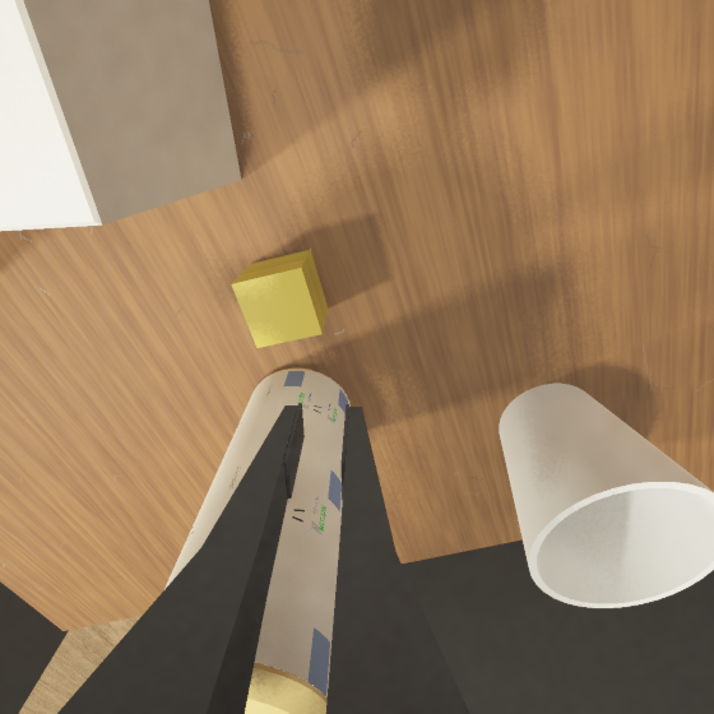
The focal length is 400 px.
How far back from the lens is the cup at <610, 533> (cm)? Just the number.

18.2

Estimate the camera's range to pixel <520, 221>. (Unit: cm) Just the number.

16.5

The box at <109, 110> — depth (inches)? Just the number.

3.1

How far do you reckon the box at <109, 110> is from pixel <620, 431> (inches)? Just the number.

7.5

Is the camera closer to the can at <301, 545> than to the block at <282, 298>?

yes

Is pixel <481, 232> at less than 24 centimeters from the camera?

yes

